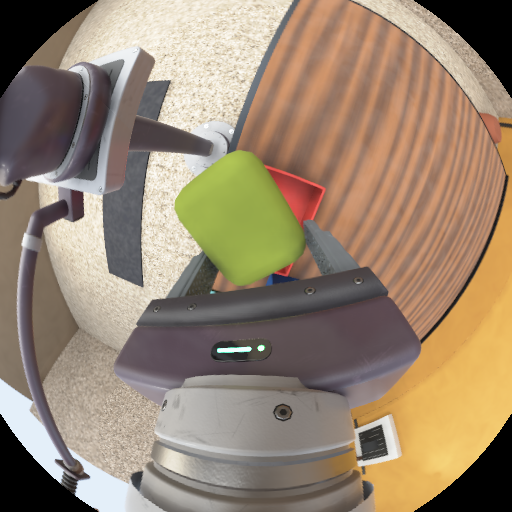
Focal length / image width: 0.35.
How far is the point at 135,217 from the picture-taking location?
1129mm

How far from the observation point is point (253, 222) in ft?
0.395

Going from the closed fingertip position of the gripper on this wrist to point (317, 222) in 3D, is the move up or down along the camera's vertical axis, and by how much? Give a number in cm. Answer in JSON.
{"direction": "up", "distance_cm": 4.4}

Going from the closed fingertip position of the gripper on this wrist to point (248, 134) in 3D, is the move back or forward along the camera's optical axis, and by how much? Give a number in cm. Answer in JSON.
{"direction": "forward", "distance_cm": 6.1}

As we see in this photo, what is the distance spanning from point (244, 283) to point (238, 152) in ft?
0.329

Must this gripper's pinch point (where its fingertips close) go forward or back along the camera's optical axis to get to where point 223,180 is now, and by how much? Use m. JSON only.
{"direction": "back", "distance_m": 0.077}

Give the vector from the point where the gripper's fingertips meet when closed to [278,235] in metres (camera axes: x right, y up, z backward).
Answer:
(0.010, -0.003, 0.061)

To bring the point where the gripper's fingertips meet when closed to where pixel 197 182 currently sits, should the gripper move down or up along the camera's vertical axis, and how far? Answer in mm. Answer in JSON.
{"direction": "up", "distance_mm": 34}

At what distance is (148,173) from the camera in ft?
3.259

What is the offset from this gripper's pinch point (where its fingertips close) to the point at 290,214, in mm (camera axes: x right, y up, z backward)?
(19, 13, 59)

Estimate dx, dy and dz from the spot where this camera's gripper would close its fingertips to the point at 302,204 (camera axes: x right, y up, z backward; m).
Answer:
(0.073, 0.071, -0.108)

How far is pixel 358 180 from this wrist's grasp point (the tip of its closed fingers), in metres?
0.229

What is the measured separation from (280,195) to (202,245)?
68 millimetres

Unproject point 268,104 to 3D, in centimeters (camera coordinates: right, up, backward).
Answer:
(2.0, 24.3, -21.9)

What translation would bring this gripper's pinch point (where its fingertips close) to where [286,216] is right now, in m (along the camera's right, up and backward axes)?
(0.015, 0.011, 0.062)

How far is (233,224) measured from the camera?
12.2 cm

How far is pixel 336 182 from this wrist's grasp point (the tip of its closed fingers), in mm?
195

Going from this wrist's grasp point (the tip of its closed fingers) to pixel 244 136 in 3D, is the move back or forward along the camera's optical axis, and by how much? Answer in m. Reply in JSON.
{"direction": "forward", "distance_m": 0.063}

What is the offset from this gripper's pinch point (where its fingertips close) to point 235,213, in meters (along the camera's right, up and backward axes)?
(-0.020, 0.011, 0.067)

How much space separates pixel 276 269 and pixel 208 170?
0.090 m
